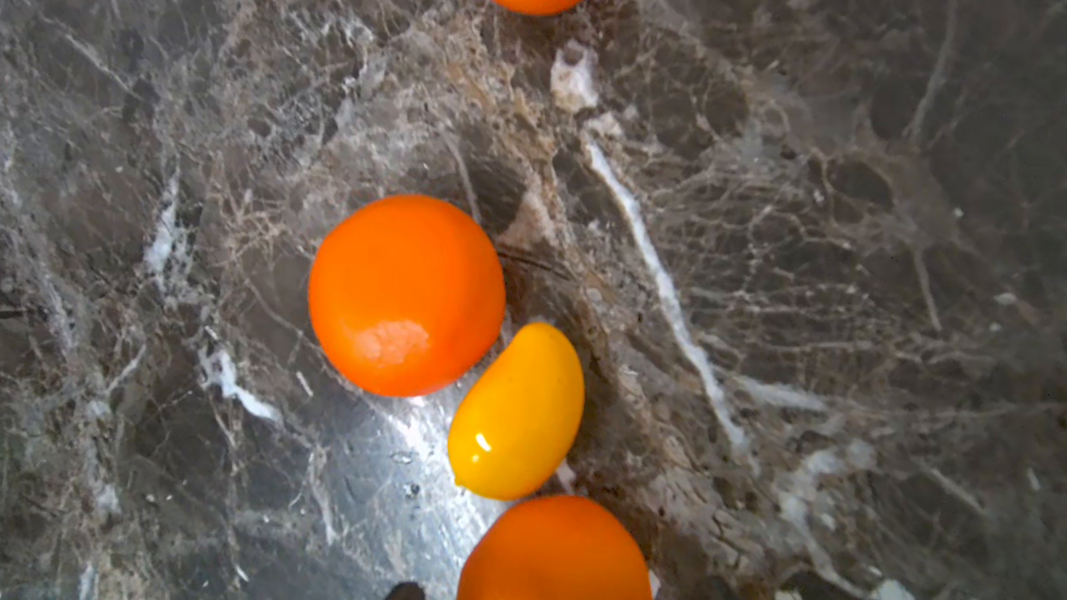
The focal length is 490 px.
Is the small orange @ (407, 298) too broad to fit between fingers with a 3 cm opening? (yes/no)
Yes

Is the width of the yellow-orange oval fruit @ (514, 428) greater than 5 cm? (yes/no)
No

Direction in the image for moving the yellow-orange oval fruit @ (514, 428) to the small orange @ (407, 298)? Answer up or down.
Up

